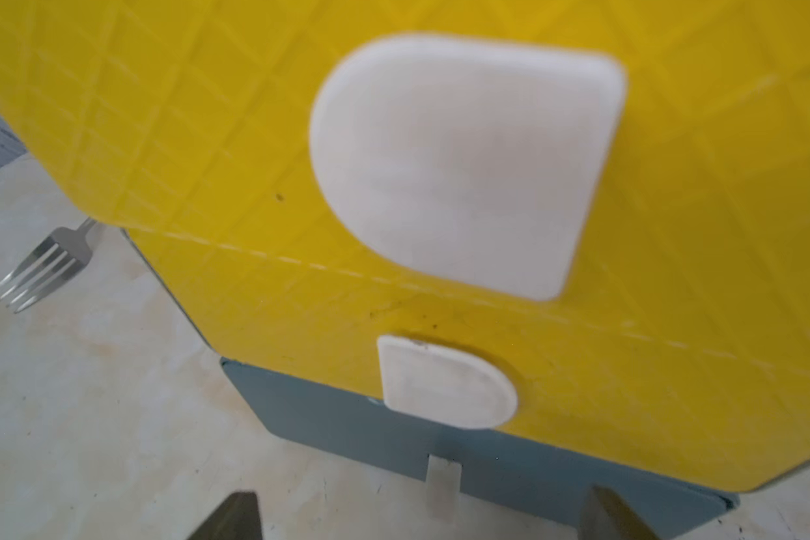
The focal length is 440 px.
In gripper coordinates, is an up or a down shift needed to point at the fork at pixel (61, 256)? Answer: down
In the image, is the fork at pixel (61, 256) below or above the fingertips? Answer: above
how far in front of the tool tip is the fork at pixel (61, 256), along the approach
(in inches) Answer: approx. 7.7 inches
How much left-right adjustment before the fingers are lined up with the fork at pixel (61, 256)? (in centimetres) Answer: left: 24.4 centimetres
